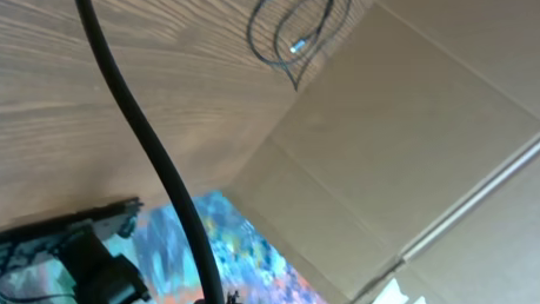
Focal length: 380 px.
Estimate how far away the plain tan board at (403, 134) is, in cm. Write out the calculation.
Actual span: about 40.0 cm
Edges: (325, 71), (470, 189)
Apparent span = sqrt((470 - 325)^2 + (189 - 71)^2) = 187 px
Depth = focal length * actual span / apparent span = 380 * 40.0 / 187 = 81.3 cm
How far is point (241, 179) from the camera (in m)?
1.032
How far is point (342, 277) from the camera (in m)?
0.933
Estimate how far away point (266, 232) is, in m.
1.018
